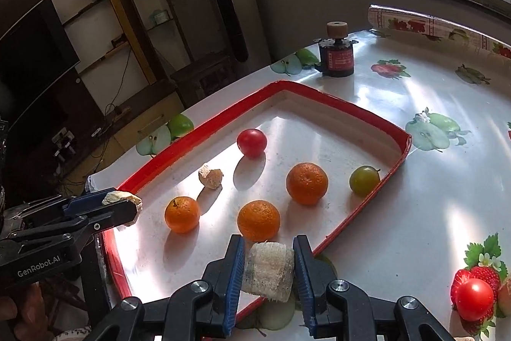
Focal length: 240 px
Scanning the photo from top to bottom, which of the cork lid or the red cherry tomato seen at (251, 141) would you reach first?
The cork lid.
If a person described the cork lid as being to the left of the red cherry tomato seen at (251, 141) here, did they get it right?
No.
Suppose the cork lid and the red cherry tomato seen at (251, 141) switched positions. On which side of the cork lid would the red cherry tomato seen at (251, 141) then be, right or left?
Right.
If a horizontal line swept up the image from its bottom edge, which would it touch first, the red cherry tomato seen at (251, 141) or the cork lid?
The red cherry tomato.
